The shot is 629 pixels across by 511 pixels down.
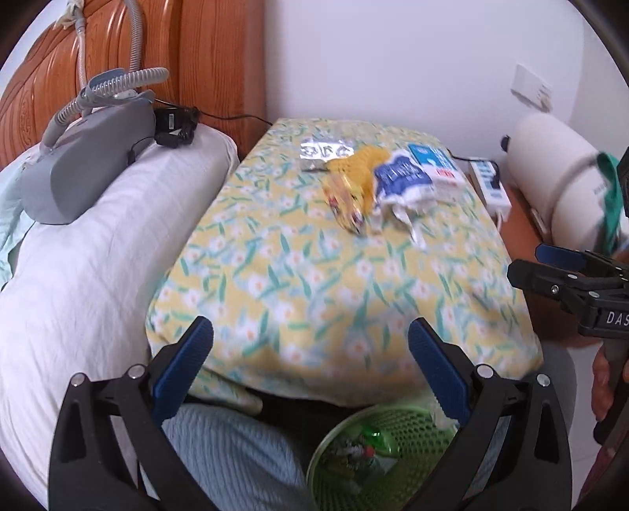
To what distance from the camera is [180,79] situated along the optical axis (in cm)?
31.9

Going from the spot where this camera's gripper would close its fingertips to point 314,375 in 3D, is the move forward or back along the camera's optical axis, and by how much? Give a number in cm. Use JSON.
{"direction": "forward", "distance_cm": 4.5}

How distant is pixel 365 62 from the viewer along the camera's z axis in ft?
1.325

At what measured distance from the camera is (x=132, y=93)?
0.288 meters

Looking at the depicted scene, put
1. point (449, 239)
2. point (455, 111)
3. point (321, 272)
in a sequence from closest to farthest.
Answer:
point (321, 272)
point (449, 239)
point (455, 111)

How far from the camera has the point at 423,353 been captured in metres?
0.090

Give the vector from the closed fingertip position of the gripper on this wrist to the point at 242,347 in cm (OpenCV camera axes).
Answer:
(-5.3, 3.7, 4.4)

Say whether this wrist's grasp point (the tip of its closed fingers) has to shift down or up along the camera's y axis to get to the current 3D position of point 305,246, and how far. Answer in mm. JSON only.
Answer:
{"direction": "up", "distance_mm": 44}

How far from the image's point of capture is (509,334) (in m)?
0.170

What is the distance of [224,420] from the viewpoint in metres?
0.187

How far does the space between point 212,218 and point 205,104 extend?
0.272m

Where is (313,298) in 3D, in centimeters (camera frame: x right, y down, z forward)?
(0.2, 3.5, 19.8)

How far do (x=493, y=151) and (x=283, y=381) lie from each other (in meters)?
0.749

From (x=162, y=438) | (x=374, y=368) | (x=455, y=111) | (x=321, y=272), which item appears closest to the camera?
(x=162, y=438)

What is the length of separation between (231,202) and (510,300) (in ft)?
1.130

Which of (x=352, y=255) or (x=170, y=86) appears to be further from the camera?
(x=170, y=86)

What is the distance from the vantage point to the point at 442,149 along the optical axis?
0.434m

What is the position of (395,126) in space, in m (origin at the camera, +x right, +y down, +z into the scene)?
(0.200, -0.304, 0.486)

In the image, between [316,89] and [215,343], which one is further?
[316,89]

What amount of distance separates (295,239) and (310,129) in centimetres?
31.0

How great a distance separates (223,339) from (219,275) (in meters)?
0.060

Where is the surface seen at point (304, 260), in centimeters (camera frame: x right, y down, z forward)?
(-0.6, 0.4, 22.4)

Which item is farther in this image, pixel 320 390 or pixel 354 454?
pixel 354 454

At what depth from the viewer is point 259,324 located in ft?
0.592

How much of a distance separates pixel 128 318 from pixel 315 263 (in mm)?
182

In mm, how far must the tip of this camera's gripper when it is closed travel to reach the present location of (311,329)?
53

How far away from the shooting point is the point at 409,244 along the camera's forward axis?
0.803 feet
